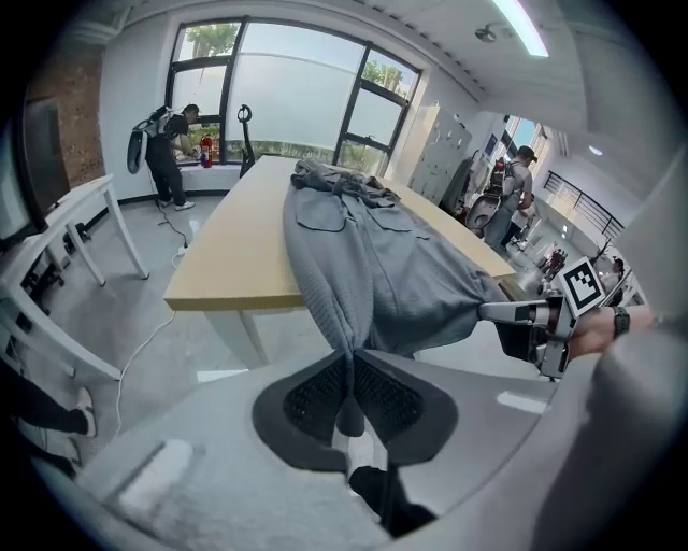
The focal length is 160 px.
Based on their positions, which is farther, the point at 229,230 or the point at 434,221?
the point at 434,221

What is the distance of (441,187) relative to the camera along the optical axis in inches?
87.59

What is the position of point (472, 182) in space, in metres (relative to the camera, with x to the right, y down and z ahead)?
(2.410, -1.696, 2.397)

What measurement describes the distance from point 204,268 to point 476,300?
1.266ft

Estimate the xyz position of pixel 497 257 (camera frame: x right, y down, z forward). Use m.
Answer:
(0.615, -0.055, 0.517)

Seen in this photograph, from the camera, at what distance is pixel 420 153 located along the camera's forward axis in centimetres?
176.3

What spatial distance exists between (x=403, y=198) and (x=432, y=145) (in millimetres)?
1894

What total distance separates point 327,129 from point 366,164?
33.40 inches

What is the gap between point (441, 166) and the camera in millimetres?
1949

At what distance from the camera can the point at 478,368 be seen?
103.9 cm

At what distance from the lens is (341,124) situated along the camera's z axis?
1.867 meters

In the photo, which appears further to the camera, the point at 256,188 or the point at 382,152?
the point at 382,152

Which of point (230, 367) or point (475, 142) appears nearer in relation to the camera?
point (230, 367)

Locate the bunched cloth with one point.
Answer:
(376, 269)

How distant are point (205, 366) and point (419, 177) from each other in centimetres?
292.3

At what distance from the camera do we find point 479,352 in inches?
45.48

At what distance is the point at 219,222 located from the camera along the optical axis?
227mm

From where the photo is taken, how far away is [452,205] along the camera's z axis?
8.824 feet
